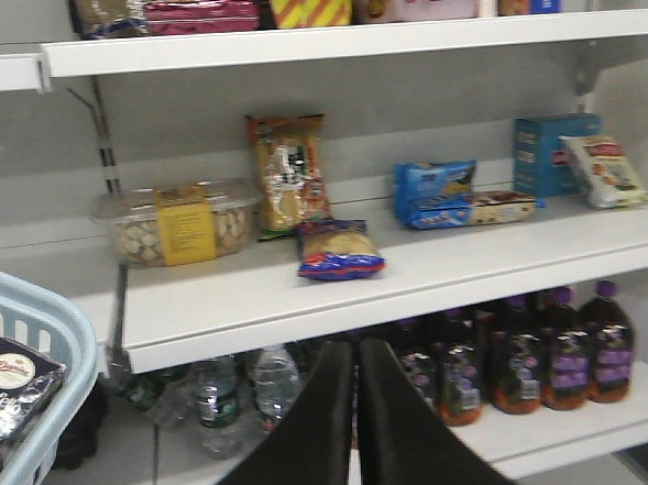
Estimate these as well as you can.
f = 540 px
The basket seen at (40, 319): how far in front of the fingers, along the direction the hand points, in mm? 221 mm
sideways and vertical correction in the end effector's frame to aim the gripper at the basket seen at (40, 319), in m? left 0.203 m / down 0.104 m
